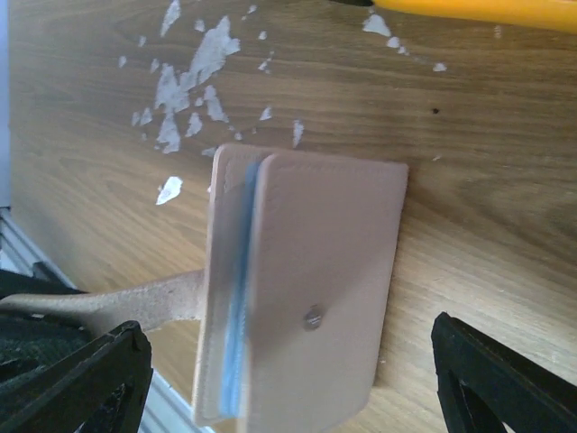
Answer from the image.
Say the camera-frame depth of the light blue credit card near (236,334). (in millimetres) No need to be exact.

The depth is 111 millimetres.

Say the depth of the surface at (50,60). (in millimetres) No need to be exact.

The depth is 393 millimetres.

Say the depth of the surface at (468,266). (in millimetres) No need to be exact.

The depth is 133 millimetres.

